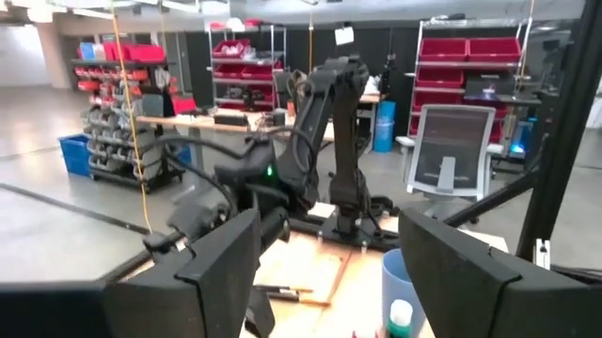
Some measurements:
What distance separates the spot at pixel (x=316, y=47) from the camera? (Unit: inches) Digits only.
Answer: 186.9
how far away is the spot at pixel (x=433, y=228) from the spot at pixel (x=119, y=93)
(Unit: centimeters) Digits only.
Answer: 320.8
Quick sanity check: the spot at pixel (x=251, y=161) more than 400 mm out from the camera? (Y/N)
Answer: N
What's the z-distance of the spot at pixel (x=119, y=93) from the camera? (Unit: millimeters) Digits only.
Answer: 2717
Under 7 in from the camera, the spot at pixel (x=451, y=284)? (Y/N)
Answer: Y
